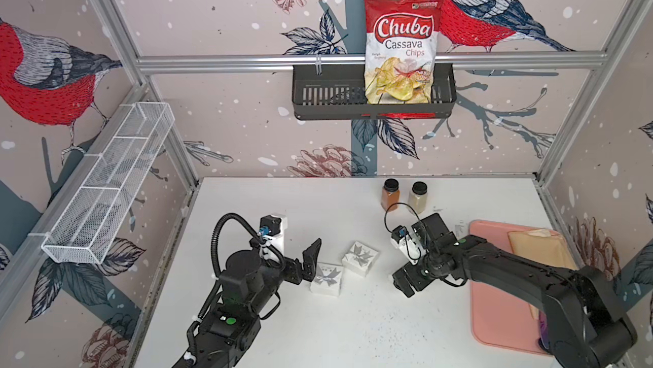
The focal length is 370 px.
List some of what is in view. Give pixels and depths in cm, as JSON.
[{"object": "orange spice jar", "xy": [390, 191], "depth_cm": 108.1}]
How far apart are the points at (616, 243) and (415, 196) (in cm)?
52.2
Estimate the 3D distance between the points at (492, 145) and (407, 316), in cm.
62.9
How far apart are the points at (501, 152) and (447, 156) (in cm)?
17.2
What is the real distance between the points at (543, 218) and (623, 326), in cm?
68.9
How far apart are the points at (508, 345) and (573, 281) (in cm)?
40.9
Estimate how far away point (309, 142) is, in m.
1.175
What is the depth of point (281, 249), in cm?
68.9
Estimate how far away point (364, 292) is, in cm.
96.8
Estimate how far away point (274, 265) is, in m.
0.694
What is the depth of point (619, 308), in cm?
90.8
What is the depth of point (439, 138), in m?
1.162
